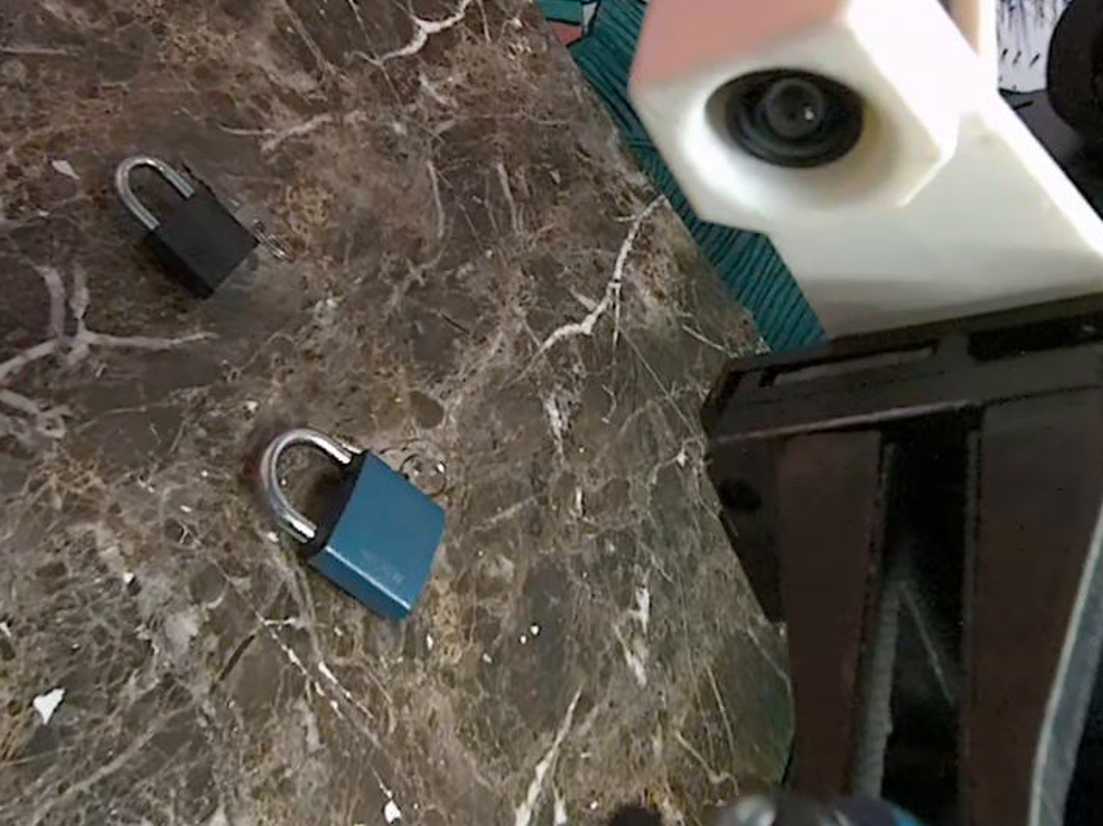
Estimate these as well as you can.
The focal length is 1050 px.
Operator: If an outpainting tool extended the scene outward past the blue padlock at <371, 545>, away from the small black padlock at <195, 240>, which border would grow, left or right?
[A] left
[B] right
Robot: [B]
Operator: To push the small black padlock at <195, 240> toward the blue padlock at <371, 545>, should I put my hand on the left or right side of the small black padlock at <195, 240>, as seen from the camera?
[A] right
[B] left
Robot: [B]
